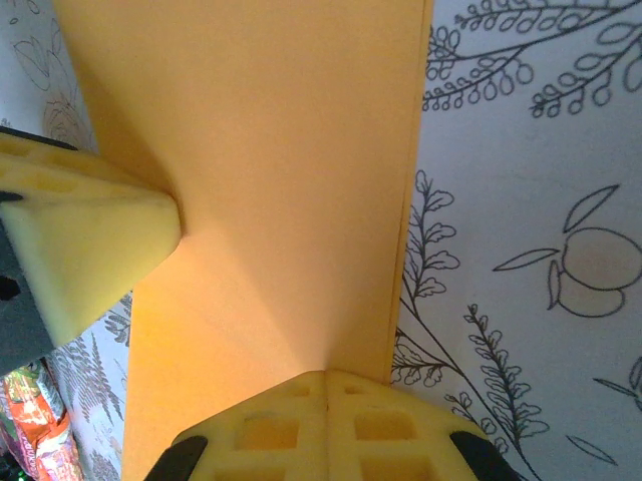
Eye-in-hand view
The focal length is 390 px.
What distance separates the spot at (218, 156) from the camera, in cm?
9.3 centimeters
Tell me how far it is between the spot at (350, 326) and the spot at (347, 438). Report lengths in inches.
1.0 inches
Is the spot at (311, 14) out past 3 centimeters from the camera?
yep
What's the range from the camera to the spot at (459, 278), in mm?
66 millimeters
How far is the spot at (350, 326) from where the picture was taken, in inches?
3.3 inches
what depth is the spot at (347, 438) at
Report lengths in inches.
2.4 inches
